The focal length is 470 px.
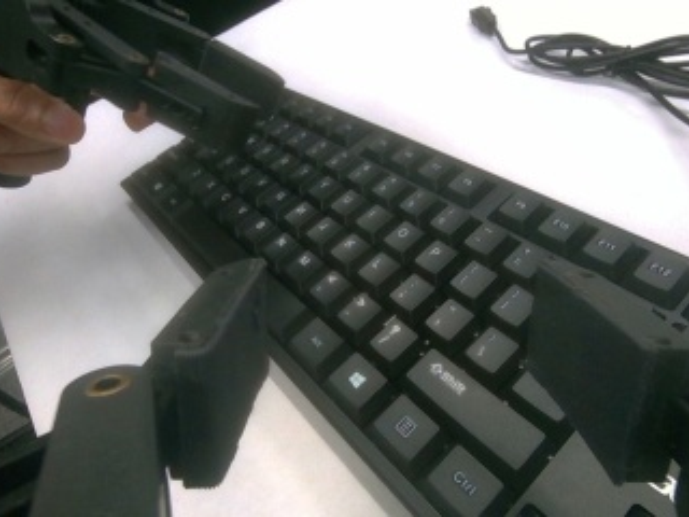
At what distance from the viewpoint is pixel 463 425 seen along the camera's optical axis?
143 millimetres

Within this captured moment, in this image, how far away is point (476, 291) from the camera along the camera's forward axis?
0.172 metres

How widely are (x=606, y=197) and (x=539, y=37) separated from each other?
5.91 inches

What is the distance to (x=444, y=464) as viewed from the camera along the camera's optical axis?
0.449 feet

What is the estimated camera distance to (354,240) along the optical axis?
0.207 meters

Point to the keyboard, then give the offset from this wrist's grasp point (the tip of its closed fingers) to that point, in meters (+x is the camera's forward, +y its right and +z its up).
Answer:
(386, 246), offset (0.089, 0.006, 0.012)

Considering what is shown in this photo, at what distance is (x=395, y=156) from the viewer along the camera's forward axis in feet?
0.781

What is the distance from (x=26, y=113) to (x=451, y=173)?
0.188 metres

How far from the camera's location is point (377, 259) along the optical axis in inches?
7.69

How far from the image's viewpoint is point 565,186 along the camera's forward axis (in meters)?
0.227

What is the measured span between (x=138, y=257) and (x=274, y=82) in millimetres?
128

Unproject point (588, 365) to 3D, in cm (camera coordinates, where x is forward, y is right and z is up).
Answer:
(7.9, 4.2, -1.8)

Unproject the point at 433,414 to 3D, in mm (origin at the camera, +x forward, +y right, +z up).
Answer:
(152, 29, -51)

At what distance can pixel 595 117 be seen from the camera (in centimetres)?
25.5

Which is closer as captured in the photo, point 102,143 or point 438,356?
point 438,356

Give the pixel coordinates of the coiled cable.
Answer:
(642,52)

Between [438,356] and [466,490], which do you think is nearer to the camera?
[466,490]

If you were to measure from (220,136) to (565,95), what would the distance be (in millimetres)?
206

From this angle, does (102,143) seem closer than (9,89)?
No
